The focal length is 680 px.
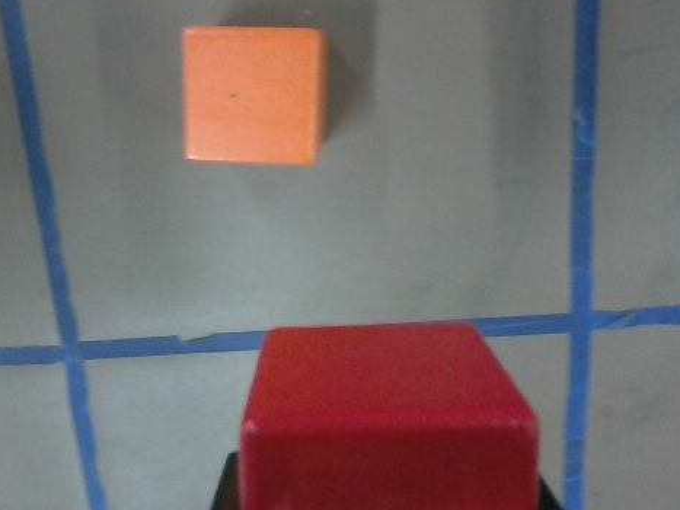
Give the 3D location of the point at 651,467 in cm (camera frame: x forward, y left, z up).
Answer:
(33.9, -15.3, -10.4)

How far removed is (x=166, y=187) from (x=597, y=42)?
196 millimetres

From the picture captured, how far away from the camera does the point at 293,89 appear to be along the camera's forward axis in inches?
9.60

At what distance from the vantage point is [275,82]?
243 millimetres

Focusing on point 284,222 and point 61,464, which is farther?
point 61,464

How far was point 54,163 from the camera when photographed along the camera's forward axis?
0.305m

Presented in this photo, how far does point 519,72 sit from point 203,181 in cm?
14.5

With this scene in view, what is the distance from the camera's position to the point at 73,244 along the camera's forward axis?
316mm

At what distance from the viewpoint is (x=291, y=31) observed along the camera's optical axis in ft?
0.783

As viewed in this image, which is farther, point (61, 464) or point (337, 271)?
point (61, 464)

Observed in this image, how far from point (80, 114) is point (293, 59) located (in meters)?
0.114

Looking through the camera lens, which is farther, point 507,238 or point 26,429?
point 26,429

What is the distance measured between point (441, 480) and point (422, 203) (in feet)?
0.642

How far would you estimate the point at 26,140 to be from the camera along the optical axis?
302mm

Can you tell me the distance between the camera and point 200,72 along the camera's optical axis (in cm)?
24.3

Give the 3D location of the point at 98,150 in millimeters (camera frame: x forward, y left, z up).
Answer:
(302, 109, 47)

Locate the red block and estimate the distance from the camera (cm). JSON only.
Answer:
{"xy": [386, 452], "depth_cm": 11.8}

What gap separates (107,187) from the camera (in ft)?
1.007
